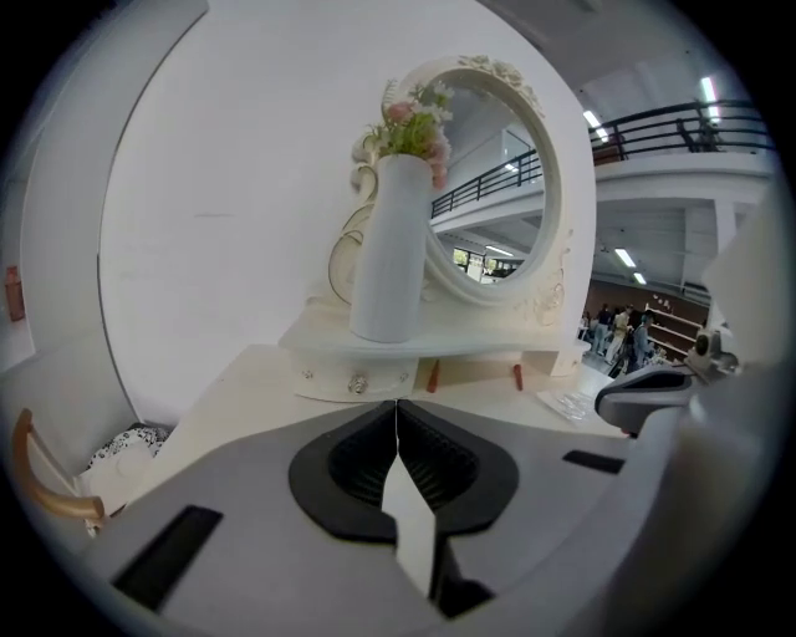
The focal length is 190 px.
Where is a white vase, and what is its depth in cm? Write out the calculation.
Pixel: (391, 261)
Endpoints: (363, 244), (425, 252)
Span in pixels = √((425 - 363)² + (252 - 244)²) = 63 px
True span ≈ 7.8 cm
Distance = focal length · true span / span in pixels = 190 · 7.8 / 63 = 23.5 cm
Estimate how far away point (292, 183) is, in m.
0.26
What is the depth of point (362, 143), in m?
0.24
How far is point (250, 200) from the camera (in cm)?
25.1
